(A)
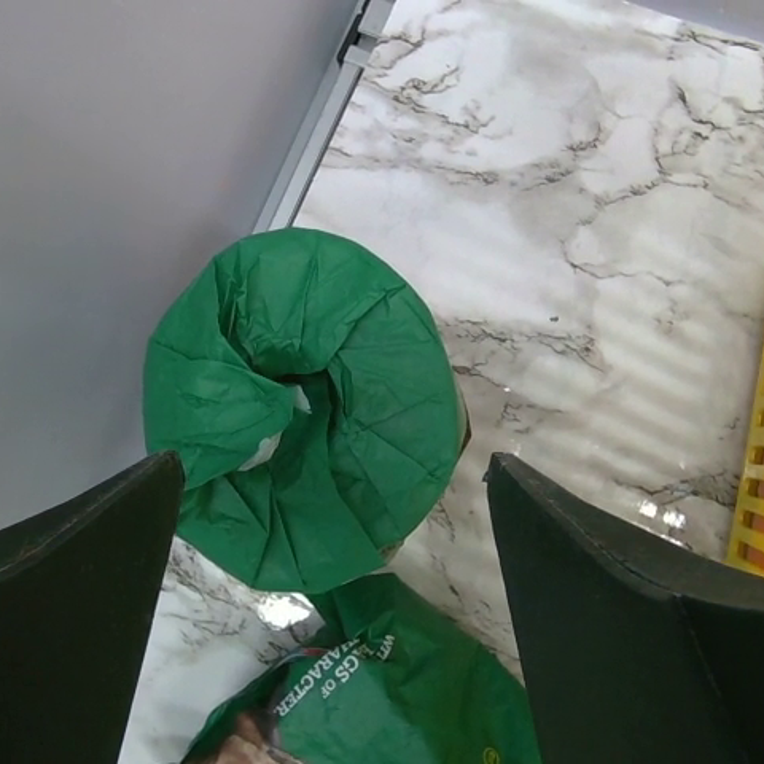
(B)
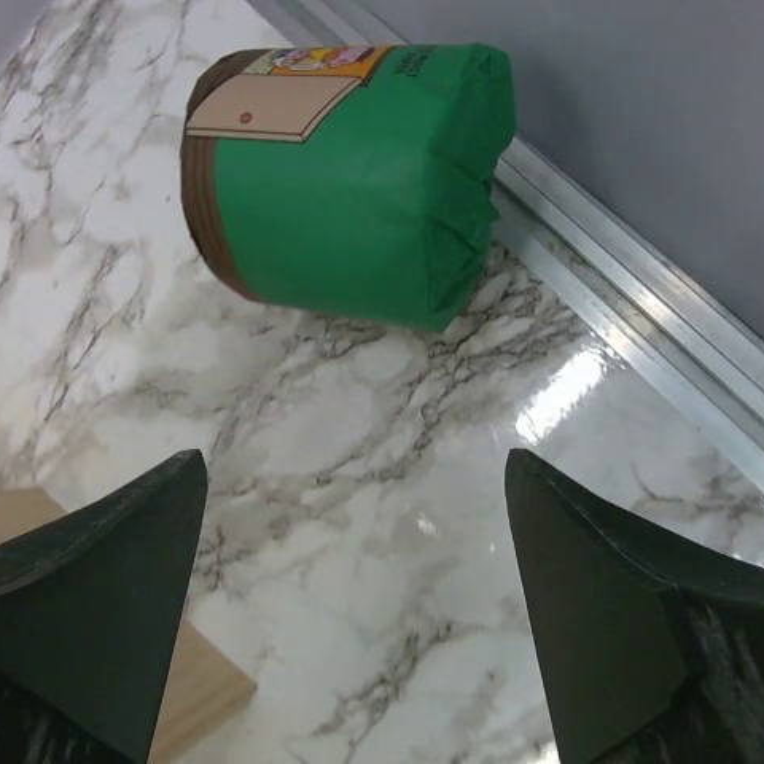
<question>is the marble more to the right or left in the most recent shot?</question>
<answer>left</answer>
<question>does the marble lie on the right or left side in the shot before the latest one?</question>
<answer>right</answer>
